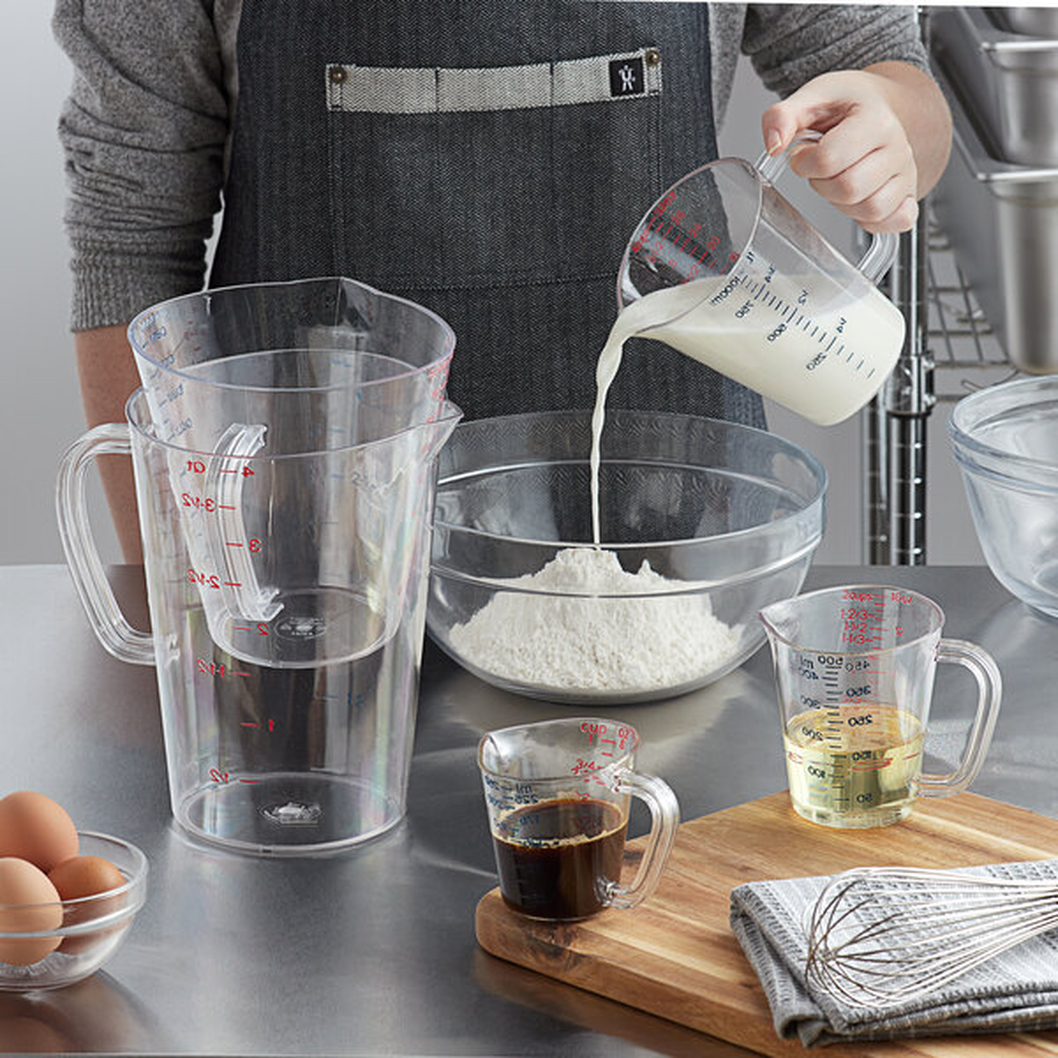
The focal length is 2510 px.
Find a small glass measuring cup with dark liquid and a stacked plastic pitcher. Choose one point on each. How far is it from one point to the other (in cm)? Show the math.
Small glass measuring cup with dark liquid: at (570, 817), depth ≈ 110.8 cm
Stacked plastic pitcher: at (275, 549), depth ≈ 116.1 cm
Gap across the image ≈ 18.0 cm
Depth gap = 116.1 - 110.8 = 5.3 cm
Total distance = sqrt(gap across the image^2 + depth gap^2) = sqrt(18.0^2 + 5.3^2) = 18.8 cm
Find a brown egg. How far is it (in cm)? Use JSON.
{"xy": [81, 887], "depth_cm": 108.9}
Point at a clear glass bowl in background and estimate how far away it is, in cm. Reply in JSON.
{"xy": [649, 514], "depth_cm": 147.5}
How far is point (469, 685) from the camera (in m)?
1.38
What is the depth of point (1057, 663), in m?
1.38
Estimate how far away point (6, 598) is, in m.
1.51
